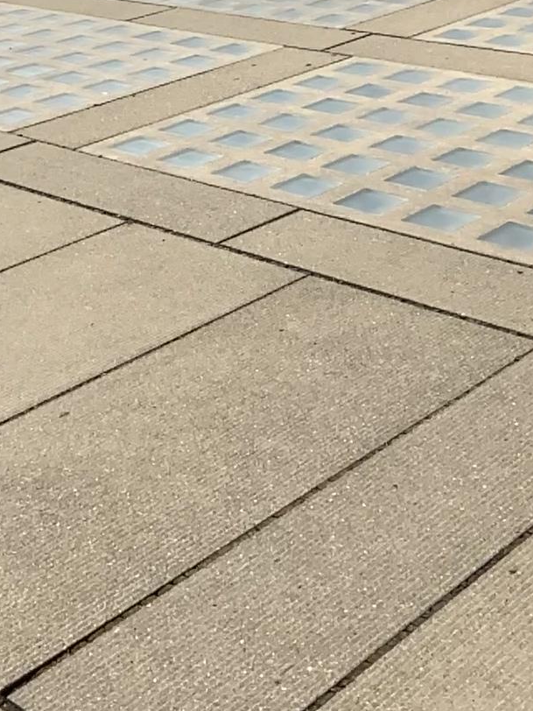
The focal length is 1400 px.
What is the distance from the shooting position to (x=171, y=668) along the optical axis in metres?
2.40

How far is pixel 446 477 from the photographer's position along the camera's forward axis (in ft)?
9.66

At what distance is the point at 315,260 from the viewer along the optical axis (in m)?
4.14

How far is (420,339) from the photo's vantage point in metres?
3.57

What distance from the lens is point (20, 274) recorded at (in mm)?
4044

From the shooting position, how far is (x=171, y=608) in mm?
2548

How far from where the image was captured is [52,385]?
3.38 metres

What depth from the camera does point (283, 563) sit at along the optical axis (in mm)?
2670

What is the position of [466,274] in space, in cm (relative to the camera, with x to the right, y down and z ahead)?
(56, -23, 397)

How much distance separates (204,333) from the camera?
364 cm
